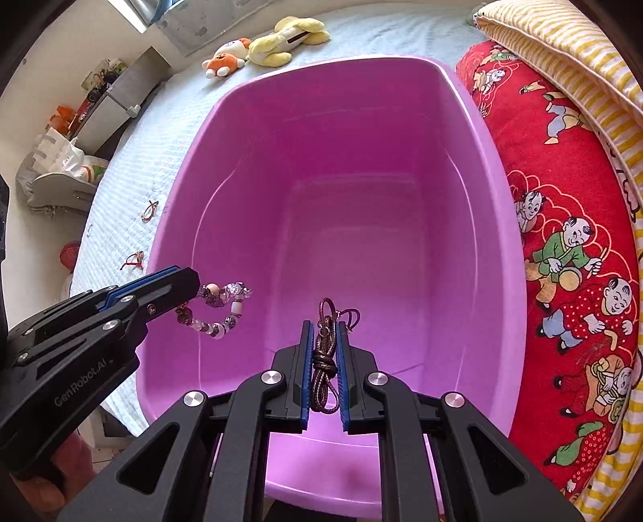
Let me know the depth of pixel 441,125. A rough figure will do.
about 0.18 m
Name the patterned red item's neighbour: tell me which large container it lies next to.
the purple plastic tub
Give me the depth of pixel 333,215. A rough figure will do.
about 0.33 m
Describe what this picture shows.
Black gripper jaws hold a dark cord over a large purple tub on a bed, with a beaded bracelet hanging at the left, two plush toys behind and red and yellow striped bedding on the right.
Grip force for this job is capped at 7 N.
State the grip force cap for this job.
7 N
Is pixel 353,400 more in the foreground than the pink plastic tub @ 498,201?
yep
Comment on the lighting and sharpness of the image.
The scene is brightly lit and mostly in clear focus.
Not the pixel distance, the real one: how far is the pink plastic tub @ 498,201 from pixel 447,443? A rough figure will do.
about 0.12 m
